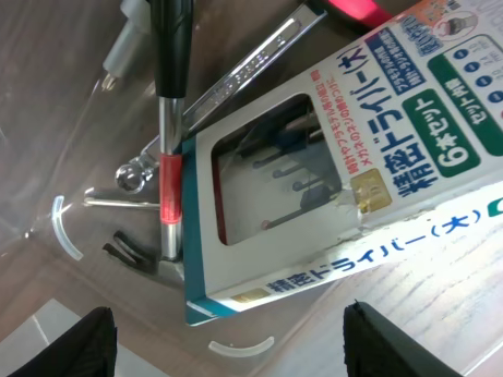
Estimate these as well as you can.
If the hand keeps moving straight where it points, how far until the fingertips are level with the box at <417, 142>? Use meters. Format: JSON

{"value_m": 0.026}

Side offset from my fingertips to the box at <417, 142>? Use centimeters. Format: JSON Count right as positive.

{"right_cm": 5.0}

